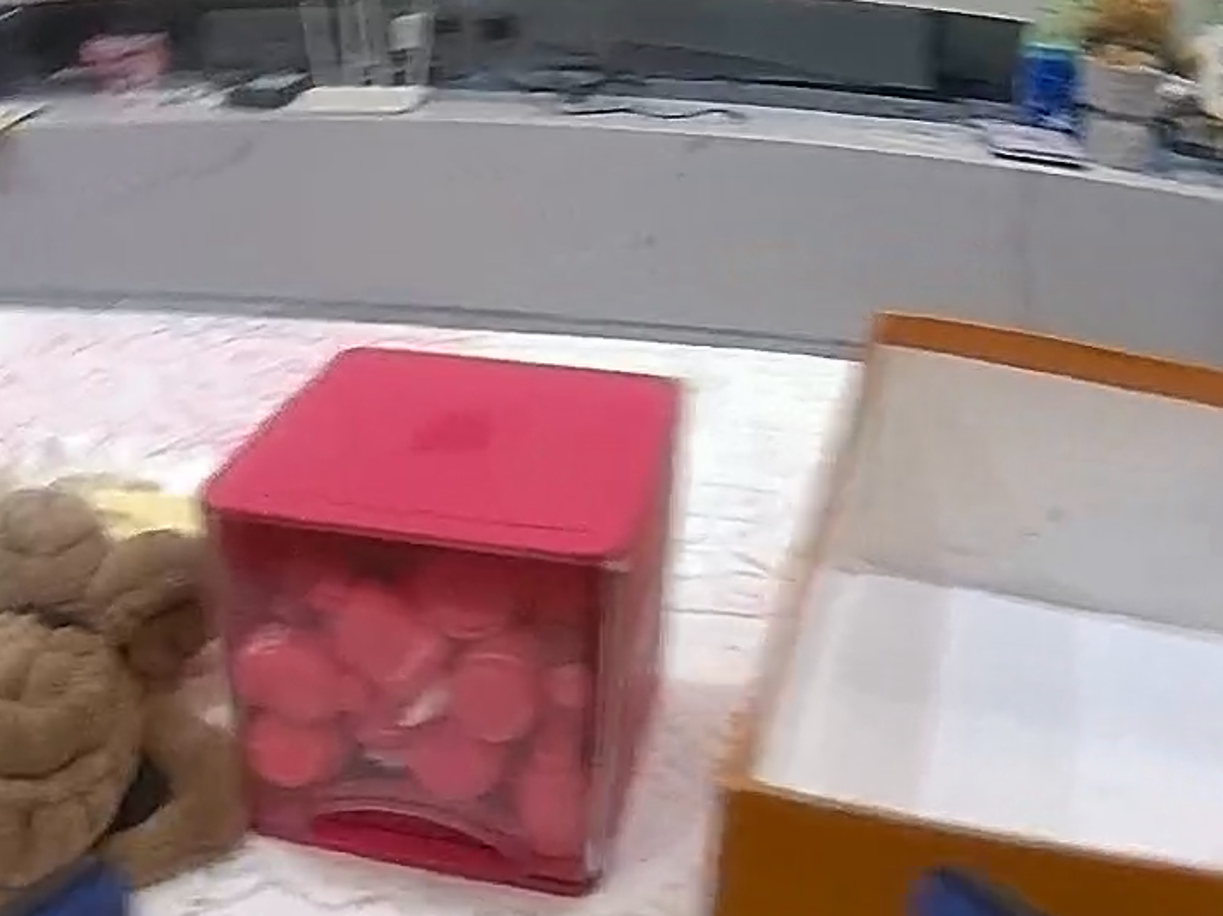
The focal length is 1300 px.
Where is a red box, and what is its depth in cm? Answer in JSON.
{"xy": [446, 536], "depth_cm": 31.6}
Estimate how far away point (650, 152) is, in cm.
171.2
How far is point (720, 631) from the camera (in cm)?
48.1
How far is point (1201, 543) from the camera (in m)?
0.45
